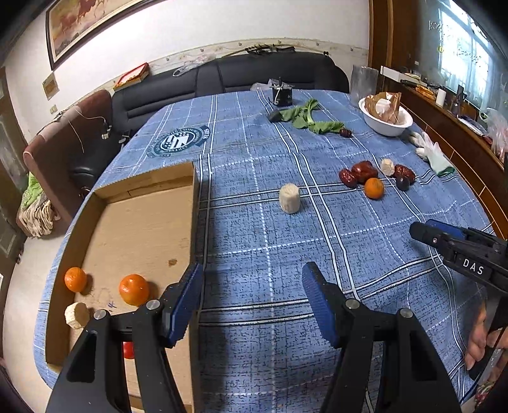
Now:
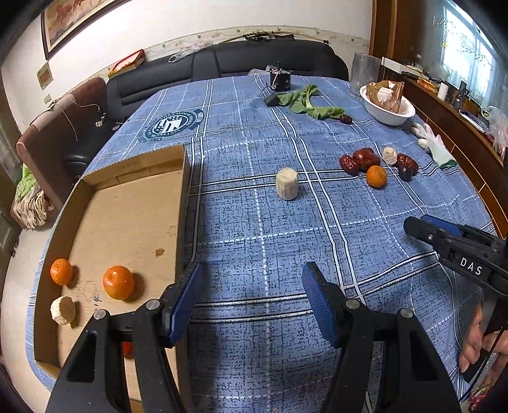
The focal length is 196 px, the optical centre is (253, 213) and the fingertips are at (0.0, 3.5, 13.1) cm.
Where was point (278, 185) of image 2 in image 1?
[281, 200]
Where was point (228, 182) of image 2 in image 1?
[234, 198]
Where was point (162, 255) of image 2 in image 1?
[175, 265]
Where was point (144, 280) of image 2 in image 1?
[158, 287]
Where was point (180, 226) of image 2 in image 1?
[191, 239]
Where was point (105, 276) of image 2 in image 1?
[121, 284]
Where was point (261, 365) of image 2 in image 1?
[267, 363]
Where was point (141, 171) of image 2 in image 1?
[152, 186]
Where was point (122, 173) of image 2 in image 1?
[133, 188]
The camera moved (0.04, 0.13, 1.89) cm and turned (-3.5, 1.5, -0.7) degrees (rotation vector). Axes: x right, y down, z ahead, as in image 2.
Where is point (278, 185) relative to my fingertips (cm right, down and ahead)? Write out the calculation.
Same point in image 1: (281, 200)
Lens distortion: small
With the camera's turn undone = (281, 200) rotated by (3.5, -1.5, 0.7) degrees = (276, 188)
Shift in y = 188 − 185 = 3 px, too small to triangulate
Estimated depth ≈ 21.4 cm
Right of the camera = (x − centre x) × depth / focal length = (278 − 253) × 21.4 / 196 = 2.7 cm
Down from the camera = (y − centre y) × depth / focal length = (185 − 213) × 21.4 / 196 = -3.1 cm
Offset = (right, down, depth) − fingertips = (2.7, -3.1, 21.4) − (0.0, 3.5, 13.1) = (2.7, -6.6, 8.3) cm
Between the fingers? no
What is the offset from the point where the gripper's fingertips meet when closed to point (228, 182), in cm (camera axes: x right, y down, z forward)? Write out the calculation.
Same point in image 1: (234, 198)
Lens distortion: small
With the camera's turn undone = (234, 198) rotated by (3.5, -1.5, 0.7) degrees = (229, 186)
Shift in y = 186 − 182 = 4 px, too small to triangulate
Estimated depth ≈ 24.8 cm
Right of the camera = (x − centre x) × depth / focal length = (228 − 253) × 24.8 / 196 = -3.2 cm
Down from the camera = (y − centre y) × depth / focal length = (182 − 213) × 24.8 / 196 = -3.9 cm
Offset = (right, down, depth) − fingertips = (-3.2, -3.9, 24.8) − (0.0, 3.5, 13.1) = (-3.2, -7.4, 11.7) cm
Between the fingers? no
